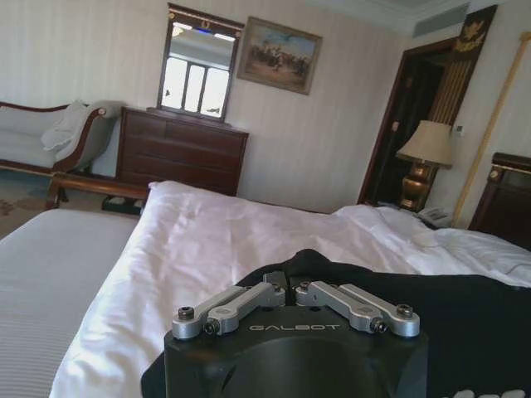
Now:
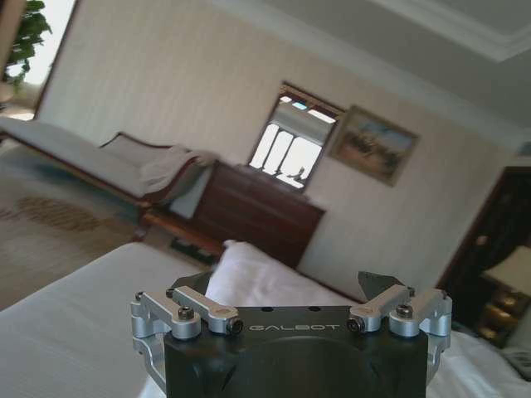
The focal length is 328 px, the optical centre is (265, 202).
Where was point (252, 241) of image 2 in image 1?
[183, 180]
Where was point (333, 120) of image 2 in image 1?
[234, 38]
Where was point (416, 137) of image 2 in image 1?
[319, 38]
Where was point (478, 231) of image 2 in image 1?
[391, 119]
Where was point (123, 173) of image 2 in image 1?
[21, 147]
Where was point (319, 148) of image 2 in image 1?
[227, 72]
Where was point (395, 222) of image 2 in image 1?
[317, 129]
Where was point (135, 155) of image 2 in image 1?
[30, 124]
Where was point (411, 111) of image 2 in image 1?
[309, 12]
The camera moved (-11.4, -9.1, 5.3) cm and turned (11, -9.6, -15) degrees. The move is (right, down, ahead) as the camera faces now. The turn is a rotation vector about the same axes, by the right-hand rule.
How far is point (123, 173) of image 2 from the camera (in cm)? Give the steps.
Same point in image 1: (21, 147)
Lens distortion: small
With the camera's turn undone = (21, 147) rotated by (-11, 9.6, 15) degrees = (114, 165)
Parallax in x = 114 - 123 = -9 px, too small to triangulate
Depth: about 298.8 cm
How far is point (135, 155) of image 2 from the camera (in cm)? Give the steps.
Same point in image 1: (30, 124)
Lens distortion: small
With the camera's turn undone = (30, 124) rotated by (-11, 9.6, 15) degrees = (128, 148)
Parallax in x = 128 - 135 = -7 px, too small to triangulate
Depth: about 344.1 cm
